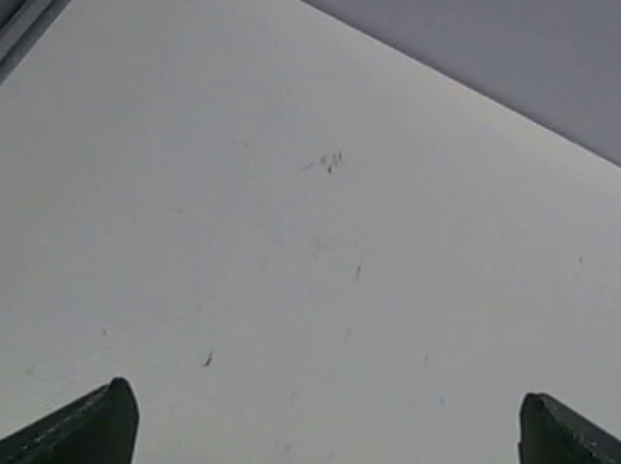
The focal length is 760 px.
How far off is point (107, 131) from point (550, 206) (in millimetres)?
398

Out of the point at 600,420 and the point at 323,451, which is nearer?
the point at 323,451

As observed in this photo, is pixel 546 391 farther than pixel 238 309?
Yes

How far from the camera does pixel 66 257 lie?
1.711 feet

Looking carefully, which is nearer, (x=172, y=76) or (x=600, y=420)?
(x=600, y=420)

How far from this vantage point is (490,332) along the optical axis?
1.967 feet

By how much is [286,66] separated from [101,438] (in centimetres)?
59.1

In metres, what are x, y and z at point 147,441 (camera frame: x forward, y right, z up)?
(0.467, -0.102, -0.132)

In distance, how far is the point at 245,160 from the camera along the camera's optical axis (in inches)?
24.28

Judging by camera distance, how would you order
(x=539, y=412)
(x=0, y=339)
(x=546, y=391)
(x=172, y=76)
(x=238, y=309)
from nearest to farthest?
(x=539, y=412) → (x=0, y=339) → (x=238, y=309) → (x=546, y=391) → (x=172, y=76)

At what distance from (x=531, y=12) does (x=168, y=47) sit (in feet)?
1.037

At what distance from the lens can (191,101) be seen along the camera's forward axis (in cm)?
63.4

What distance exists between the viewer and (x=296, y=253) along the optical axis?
0.583 meters

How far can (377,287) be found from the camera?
58.8 cm

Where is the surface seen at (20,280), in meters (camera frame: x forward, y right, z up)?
(0.502, -0.189, -0.032)

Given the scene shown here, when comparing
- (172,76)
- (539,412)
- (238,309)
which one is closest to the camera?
(539,412)

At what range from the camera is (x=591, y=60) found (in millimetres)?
691

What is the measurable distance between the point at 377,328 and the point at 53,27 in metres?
0.351

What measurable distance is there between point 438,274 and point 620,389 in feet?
0.600

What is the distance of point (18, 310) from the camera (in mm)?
490

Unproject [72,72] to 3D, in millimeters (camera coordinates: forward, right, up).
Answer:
(612, -184, 122)

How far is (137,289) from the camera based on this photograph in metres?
0.525

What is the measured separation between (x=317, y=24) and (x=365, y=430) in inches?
15.72
